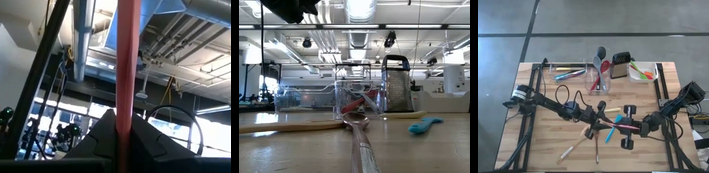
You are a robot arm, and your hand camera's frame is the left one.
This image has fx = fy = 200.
A straight line from the surface at <200, 104> to the pink shaft at <124, 115> would be 5.25 m long.
The pink shaft at <124, 115> is at a depth of 0.08 m.
The scene depth at the surface at <110, 121> is 0.09 m.
